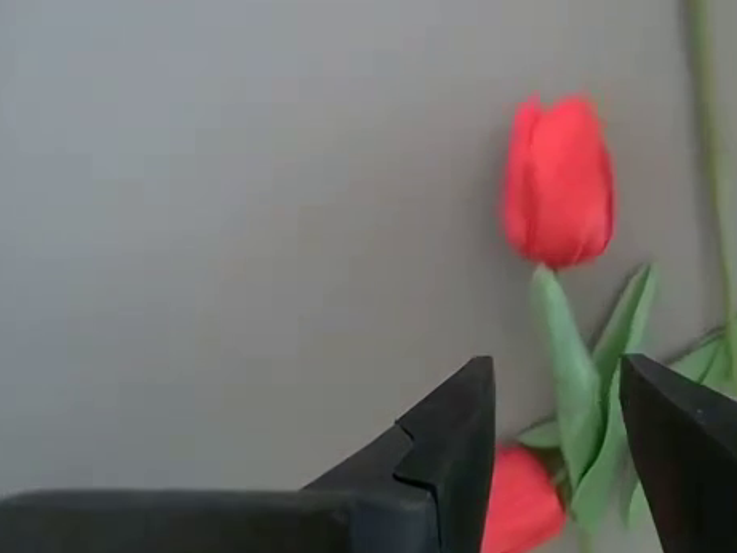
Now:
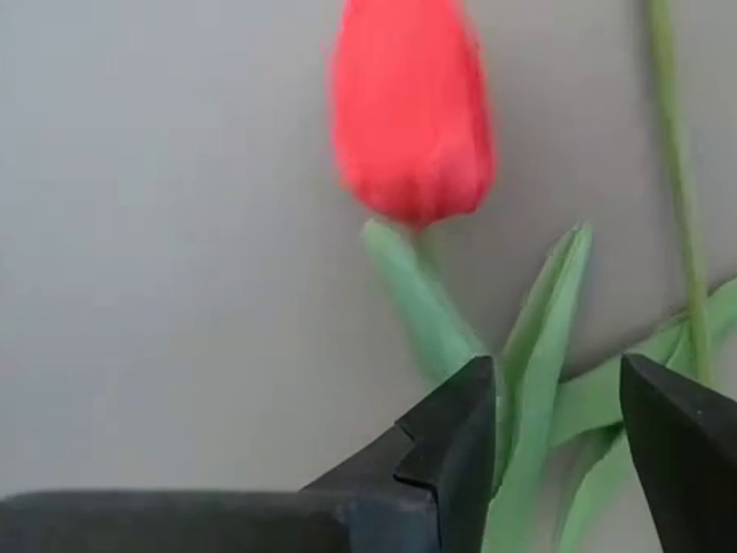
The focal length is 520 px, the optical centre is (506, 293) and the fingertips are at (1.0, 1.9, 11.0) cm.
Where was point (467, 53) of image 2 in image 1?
[604, 157]
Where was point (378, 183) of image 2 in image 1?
[537, 241]
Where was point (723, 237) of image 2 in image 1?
out of view
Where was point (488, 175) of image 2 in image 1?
[609, 234]
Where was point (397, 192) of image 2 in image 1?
[550, 247]
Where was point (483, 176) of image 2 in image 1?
[607, 235]
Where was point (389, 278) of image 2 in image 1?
[545, 311]
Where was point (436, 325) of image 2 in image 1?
[570, 344]
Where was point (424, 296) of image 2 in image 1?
[568, 323]
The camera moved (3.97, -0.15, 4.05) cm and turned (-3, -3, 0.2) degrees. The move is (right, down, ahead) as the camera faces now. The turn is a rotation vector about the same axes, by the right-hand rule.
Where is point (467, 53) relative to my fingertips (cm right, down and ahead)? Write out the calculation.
Same point in image 1: (604, 157)
Lens distortion: small
With the camera's turn undone = (604, 157) rotated by (3, 3, -0.2) degrees = (634, 125)
Parallax in x = 634 − 467 = 167 px
Pixels from centre = 634 − 506 = 128 px
Depth = (focal length × move right − pixels from centre × move ahead) ÷ parallax = (520 × 3.97 − 128 × 4.05) ÷ 167 = (2064.4 − 518.4) ÷ 167 = 1546 ÷ 167 = 9.3 cm
Right of the camera = (x − centre x) × depth ÷ focal length = (467 − 506) × 9.3 ÷ 520 = -0.7 cm
Down from the camera = (y − centre y) × depth ÷ focal length = (53 − 293) × 9.3 ÷ 520 = -4.3 cm
From the fingertips = (right, down, depth) − fingertips = (-0.7, -4.3, 9.3) − (1.0, 1.9, 11.0) = (-1.7, -6.2, -1.7) cm
Between the fingers? no
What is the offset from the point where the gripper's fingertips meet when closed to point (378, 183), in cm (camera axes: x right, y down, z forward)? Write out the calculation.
Same point in image 1: (537, 241)
Lens distortion: small
With the camera's turn undone = (537, 241) rotated by (3, 3, -0.2) degrees = (565, 213)
Parallax in x = 565 − 378 = 187 px
Pixels from centre = 565 − 506 = 59 px
Depth = (focal length × move right − pixels from centre × move ahead) ÷ parallax = (520 × 3.97 − 59 × 4.05) ÷ 187 = (2064.4 − 238.95) ÷ 187 = 1825.45 ÷ 187 = 9.8 cm
Right of the camera = (x − centre x) × depth ÷ focal length = (378 − 506) × 9.8 ÷ 520 = -2.4 cm
Down from the camera = (y − centre y) × depth ÷ focal length = (183 − 293) × 9.8 ÷ 520 = -2.1 cm
From the fingertips = (right, down, depth) − fingertips = (-2.4, -2.1, 9.8) − (1.0, 1.9, 11.0) = (-3.4, -4.0, -1.2) cm
Between the fingers? no
